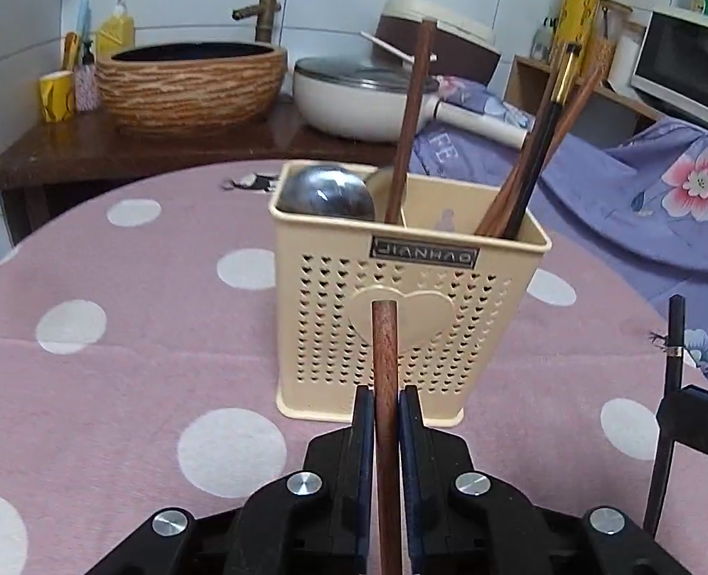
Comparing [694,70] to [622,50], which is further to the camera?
[622,50]

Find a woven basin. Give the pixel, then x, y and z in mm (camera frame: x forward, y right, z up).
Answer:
[192, 87], at (618, -263, 320)

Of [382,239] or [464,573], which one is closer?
[464,573]

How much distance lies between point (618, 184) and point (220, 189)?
2.363ft

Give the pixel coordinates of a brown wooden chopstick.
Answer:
(386, 467)

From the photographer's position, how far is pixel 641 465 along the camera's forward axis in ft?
0.885

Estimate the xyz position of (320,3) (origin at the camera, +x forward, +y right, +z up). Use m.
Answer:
(0.937, -0.095, 0.717)

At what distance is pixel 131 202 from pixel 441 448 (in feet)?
1.734

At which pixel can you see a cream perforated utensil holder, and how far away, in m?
(409,318), 0.231 m

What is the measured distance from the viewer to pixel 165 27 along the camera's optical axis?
870 millimetres

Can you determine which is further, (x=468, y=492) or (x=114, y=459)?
(x=114, y=459)

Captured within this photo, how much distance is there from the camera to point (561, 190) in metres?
0.723

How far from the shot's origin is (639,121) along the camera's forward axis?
0.883m

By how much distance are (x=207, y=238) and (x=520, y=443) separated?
14.33 inches

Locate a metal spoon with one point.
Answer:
[324, 193]

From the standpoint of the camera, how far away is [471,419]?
0.303 m

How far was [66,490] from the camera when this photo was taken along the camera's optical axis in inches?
8.24

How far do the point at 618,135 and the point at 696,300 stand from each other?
0.629m

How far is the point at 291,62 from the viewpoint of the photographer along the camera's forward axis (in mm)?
1022

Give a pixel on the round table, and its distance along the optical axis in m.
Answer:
(114, 410), 0.266 m

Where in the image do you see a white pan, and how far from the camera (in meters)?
(363, 101), 0.691 meters

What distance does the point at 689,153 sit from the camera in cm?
61.6

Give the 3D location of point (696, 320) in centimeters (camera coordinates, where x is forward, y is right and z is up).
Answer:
(53.7, 54.2, -5.3)
